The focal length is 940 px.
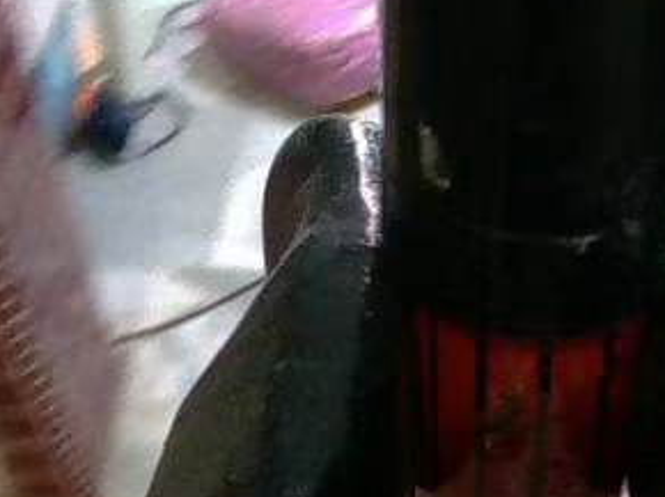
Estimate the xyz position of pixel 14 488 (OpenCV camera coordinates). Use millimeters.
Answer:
(-277, 210, 890)

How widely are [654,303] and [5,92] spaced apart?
0.695 m

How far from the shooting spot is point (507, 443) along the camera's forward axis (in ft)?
0.249

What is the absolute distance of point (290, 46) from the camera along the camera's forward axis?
1223 mm

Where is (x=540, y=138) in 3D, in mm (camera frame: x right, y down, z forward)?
(13, -7, 59)

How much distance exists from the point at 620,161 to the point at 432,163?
1.3 cm

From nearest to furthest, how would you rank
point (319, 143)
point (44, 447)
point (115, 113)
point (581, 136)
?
point (581, 136) → point (319, 143) → point (44, 447) → point (115, 113)

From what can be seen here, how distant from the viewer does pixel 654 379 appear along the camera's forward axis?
2.75 inches

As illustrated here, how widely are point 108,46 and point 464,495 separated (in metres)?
1.214

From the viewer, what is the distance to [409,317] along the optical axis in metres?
0.073

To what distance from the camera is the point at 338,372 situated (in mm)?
63

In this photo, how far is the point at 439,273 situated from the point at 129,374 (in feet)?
3.228

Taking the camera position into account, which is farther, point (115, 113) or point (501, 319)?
point (115, 113)

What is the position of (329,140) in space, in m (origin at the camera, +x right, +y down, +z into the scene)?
(0.000, -0.011, 0.093)

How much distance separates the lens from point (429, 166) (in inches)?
2.55

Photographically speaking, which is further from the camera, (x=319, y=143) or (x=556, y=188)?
(x=319, y=143)

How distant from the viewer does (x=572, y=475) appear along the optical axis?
0.078 m

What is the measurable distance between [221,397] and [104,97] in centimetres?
121.4

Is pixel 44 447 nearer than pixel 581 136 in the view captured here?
No

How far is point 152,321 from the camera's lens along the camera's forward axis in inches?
41.75

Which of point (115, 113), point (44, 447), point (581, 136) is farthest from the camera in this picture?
point (115, 113)

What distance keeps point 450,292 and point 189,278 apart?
1047mm

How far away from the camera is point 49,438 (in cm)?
83.2
